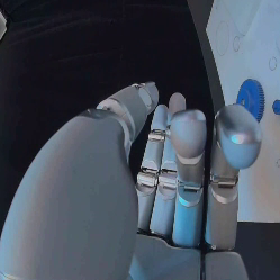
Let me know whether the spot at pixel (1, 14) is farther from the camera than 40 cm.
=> Yes
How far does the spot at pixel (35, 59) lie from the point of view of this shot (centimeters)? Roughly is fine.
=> 84 cm
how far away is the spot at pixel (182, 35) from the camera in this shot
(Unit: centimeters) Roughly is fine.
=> 80 cm
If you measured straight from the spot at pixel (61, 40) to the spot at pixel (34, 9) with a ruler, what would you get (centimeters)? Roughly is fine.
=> 60 cm
